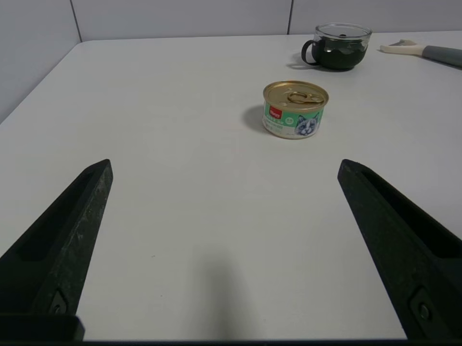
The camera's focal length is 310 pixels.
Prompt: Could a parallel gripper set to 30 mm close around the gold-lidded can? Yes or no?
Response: no

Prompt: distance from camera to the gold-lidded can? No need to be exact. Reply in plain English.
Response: Estimated at 326 mm.

